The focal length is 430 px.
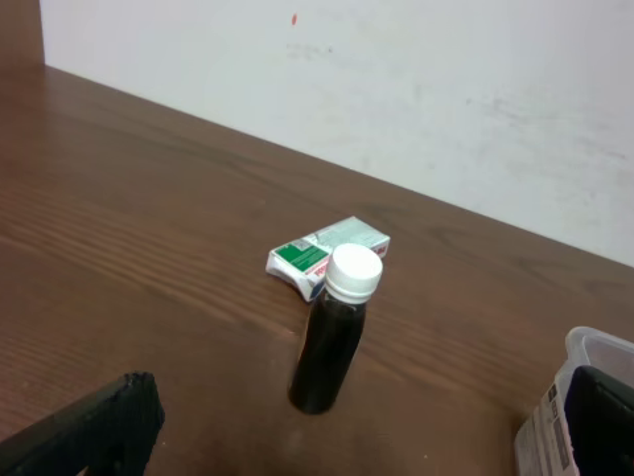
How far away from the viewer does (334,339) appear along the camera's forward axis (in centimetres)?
24.3

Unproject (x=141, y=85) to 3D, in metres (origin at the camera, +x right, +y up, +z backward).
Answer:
(-0.254, 0.223, -0.647)

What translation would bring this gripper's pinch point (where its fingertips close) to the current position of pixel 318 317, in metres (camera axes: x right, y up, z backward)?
(-0.006, -0.012, -0.151)

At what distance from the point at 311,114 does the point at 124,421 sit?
21.80 inches

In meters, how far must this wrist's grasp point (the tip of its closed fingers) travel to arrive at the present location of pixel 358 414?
0.209

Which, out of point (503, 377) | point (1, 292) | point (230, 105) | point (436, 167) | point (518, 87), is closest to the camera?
point (1, 292)

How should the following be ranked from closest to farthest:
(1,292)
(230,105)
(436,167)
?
1. (1,292)
2. (436,167)
3. (230,105)

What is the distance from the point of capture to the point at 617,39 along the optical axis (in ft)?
1.497

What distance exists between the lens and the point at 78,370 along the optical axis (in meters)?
0.270

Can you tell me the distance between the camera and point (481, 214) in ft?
1.965

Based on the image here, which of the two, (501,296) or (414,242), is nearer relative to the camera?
(501,296)

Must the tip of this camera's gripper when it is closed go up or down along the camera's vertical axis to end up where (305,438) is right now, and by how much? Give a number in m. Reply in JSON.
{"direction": "down", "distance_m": 0.089}

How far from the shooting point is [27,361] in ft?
0.879

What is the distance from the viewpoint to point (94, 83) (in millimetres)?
658

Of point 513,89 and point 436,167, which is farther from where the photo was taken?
point 436,167

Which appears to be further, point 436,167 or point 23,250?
point 436,167

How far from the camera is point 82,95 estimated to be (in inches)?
24.10

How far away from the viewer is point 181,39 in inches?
23.55

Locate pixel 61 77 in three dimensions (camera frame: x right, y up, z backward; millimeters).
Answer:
(-367, 231, -647)

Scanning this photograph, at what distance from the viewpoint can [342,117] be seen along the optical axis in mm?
588

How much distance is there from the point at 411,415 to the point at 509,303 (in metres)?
0.204

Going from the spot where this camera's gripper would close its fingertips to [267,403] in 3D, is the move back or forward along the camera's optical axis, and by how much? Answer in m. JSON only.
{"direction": "forward", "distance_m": 0.183}

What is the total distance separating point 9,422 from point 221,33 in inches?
19.80

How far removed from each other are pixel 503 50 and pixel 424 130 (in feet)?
0.436

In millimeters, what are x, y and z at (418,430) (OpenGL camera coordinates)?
(69, -130, -284)

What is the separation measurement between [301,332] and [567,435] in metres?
0.267

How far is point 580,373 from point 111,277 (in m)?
0.335
